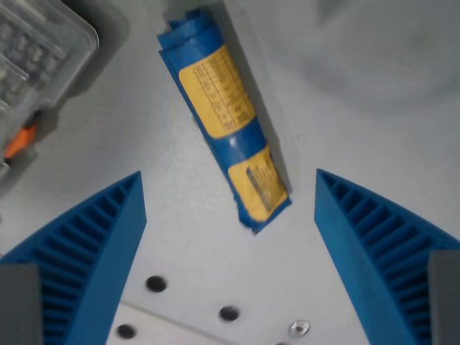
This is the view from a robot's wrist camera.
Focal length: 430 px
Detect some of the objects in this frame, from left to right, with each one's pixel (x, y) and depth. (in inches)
clear plastic organizer box: [44, 45], 10.3 in
blue rolled plastic packet: [195, 53], 10.1 in
metal screw: [300, 328], 15.3 in

